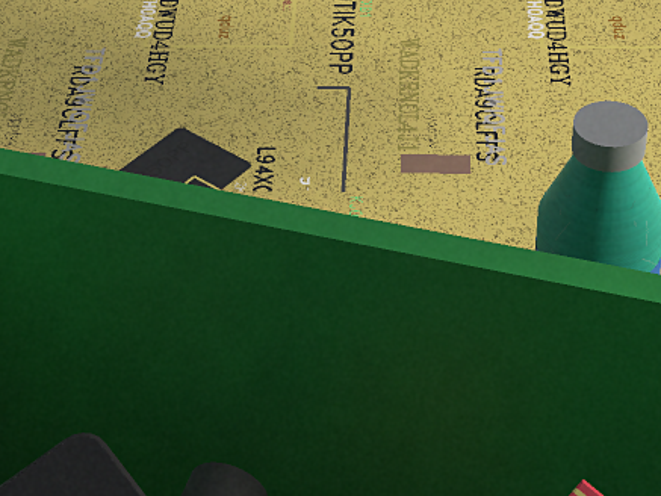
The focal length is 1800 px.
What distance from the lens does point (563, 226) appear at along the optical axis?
2.445 feet

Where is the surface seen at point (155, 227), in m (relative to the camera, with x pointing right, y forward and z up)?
(-0.060, 0.618, 0.007)

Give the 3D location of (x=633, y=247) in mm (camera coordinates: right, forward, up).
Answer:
(125, 742, 0)

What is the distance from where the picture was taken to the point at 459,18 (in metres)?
1.061

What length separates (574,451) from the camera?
0.626 m

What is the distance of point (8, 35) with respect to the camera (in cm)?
106.2

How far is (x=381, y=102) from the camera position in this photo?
1004 mm

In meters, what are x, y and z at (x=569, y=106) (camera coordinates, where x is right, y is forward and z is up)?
(0.132, 0.997, 0.078)

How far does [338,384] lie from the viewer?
0.642 m

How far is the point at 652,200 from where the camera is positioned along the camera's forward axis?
74.5 centimetres

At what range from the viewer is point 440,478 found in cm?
65.9

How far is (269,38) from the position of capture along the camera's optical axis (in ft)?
3.451
